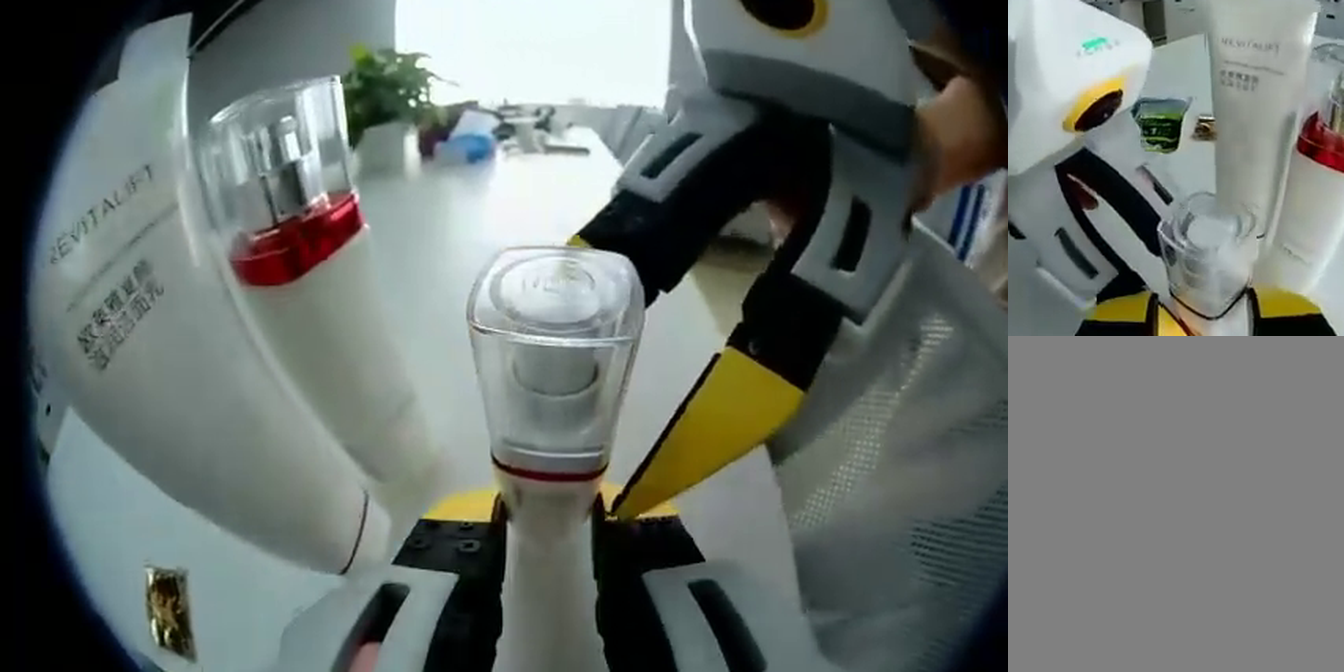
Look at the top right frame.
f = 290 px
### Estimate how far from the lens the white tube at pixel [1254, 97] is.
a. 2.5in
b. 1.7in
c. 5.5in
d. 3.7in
c.

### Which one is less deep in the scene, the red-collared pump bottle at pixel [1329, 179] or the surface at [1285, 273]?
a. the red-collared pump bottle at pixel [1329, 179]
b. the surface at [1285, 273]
a.

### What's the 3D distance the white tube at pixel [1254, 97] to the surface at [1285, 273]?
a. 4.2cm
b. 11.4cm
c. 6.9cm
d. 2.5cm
b.

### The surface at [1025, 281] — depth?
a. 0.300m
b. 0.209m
b.

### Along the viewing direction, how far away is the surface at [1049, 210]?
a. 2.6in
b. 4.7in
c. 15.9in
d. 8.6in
b.

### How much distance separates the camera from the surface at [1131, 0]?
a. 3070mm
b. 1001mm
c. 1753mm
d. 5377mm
a.

